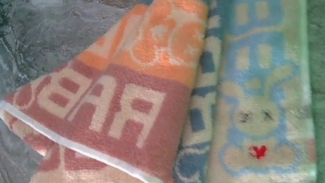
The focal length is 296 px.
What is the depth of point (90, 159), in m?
0.215
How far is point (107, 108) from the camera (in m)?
0.212
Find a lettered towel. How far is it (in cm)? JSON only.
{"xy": [124, 144], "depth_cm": 20.3}
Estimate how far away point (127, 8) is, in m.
0.257
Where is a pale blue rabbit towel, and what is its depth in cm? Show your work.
Position in the image: (259, 106)
Edges: (219, 78), (309, 78)
Size in pixels = 309 - 219 = 90 px
Actual size: about 6.2 cm
Depth = focal length * actual size / size in pixels = 296 * 6.2 / 90 = 20.4 cm
